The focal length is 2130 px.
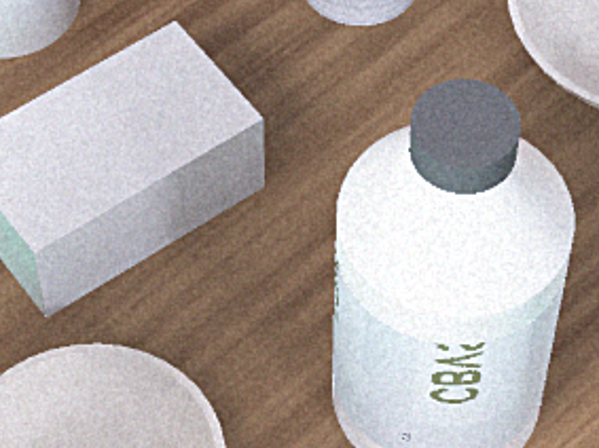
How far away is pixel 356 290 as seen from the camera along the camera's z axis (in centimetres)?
61.7

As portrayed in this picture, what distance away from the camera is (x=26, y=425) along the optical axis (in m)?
0.692

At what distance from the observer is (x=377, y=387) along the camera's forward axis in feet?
2.128

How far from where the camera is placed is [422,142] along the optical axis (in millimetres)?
576
